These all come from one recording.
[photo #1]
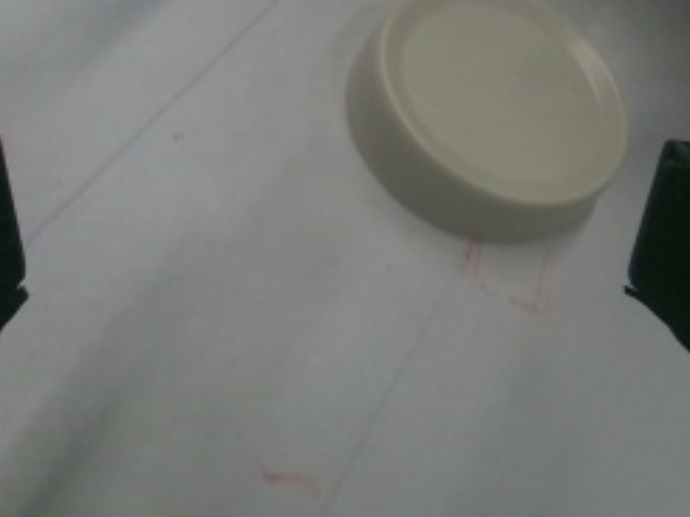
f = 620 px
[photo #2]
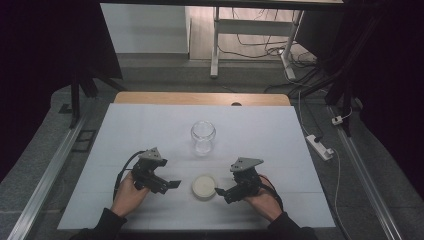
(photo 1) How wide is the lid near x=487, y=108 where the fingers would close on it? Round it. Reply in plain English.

I'd put it at 8 cm.

